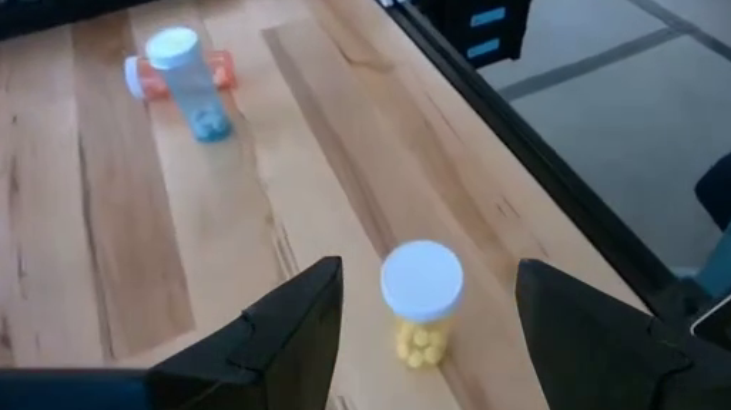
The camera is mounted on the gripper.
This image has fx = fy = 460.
The range from the camera to the yellow medicine bottle near column 422, row 318 is 143 millimeters.
The range from the camera to the surface at column 432, row 375 is 188 millimeters.
The range from the camera to the surface at column 96, row 261 is 237 millimeters.
The range from the camera to the surface at column 431, row 121 is 276 millimeters.
The range from the camera to the surface at column 496, row 261 is 216 millimeters.
The range from the camera to the surface at column 604, row 181 is 1225 millimeters.
Measured from the camera, the farther of the surface at column 381, row 248 and the surface at column 691, row 148 is the surface at column 691, row 148.
The Euclidean distance from the surface at column 691, row 148 to the yellow medicine bottle near column 422, row 318 measures 1476 millimeters.
